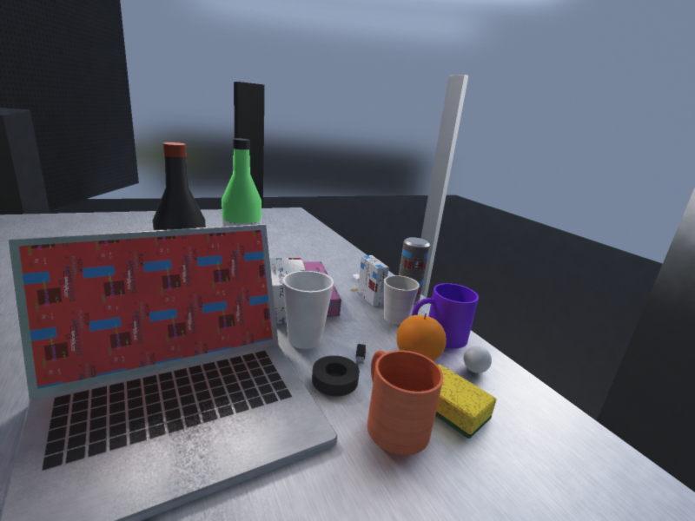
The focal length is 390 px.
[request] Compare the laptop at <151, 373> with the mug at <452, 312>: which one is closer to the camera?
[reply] The laptop.
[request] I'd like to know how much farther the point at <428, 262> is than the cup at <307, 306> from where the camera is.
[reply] Around 79.4 inches.
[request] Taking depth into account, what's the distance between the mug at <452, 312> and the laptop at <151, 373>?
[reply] Around 18.3 inches.
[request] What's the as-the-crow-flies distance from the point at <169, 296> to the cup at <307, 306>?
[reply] Around 7.7 inches.
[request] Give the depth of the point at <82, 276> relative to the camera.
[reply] Around 19.3 inches.
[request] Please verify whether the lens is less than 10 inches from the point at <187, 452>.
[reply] No.
